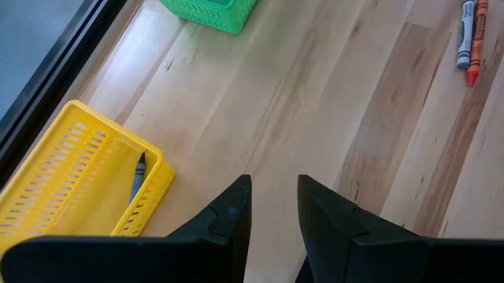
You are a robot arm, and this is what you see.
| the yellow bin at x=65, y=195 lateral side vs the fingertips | Left |
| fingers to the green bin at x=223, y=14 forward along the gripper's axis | 7 in |
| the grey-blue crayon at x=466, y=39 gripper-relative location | 7 in right, then 3 in up, then 6 in forward |
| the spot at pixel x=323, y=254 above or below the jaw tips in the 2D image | Below |
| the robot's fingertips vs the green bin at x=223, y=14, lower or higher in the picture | Lower |
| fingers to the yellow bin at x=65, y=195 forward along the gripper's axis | 5 in |
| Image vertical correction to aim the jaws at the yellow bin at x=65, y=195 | Down |
